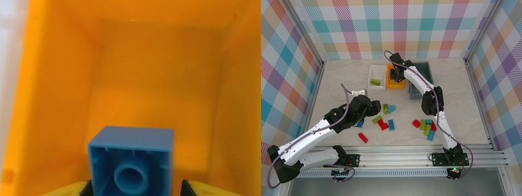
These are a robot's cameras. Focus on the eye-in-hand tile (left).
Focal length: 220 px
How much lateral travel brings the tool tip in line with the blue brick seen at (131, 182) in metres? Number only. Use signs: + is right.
-0.002
